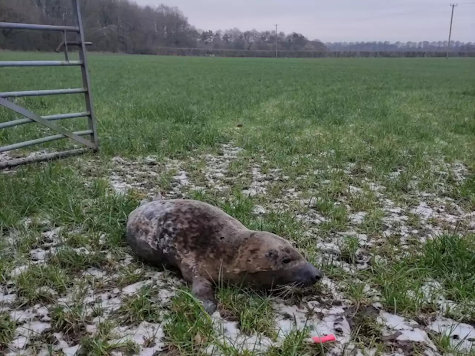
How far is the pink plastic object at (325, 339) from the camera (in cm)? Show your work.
Endpoints: (311, 340), (335, 337)
True size ≈ 10.5 cm
Apparent size = √((335 − 311)² + (340 − 337)²) = 24 px
Focal length ≈ 410 px
Distance from the camera = focal length × true size / apparent size = 410 × 10.5 / 24 = 179.4 cm
